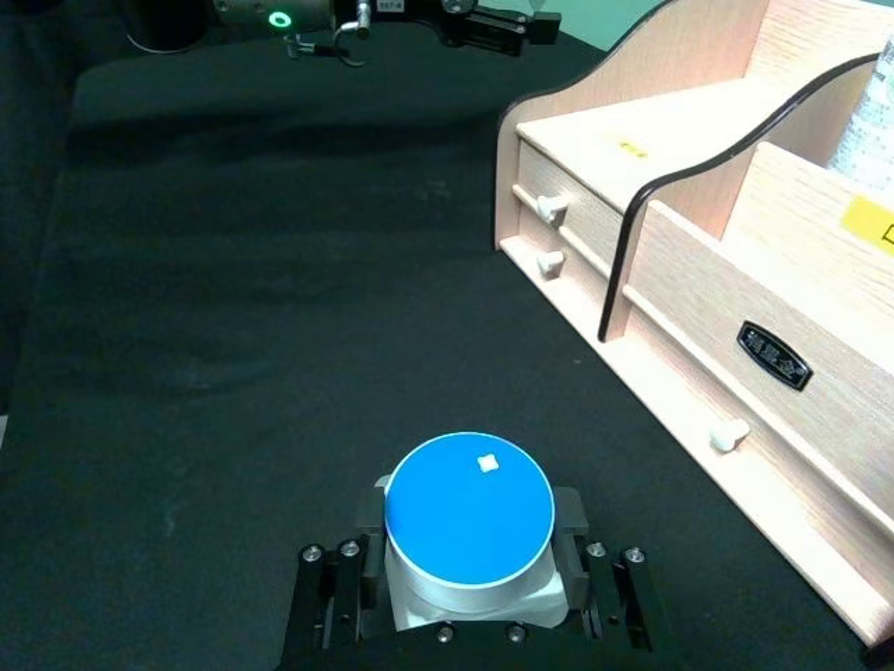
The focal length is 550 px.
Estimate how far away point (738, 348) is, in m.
0.213
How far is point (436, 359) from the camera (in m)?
0.296
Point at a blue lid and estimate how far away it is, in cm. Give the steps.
Location: (470, 510)
Edge pixels: (386, 509), (553, 509)
Apparent size = 553 - 386 = 167 px
Real size ≈ 4.6 cm
Depth = focal length · real size / apparent size = 550 · 4.6 / 167 = 15.1 cm
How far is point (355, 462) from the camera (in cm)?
25.2
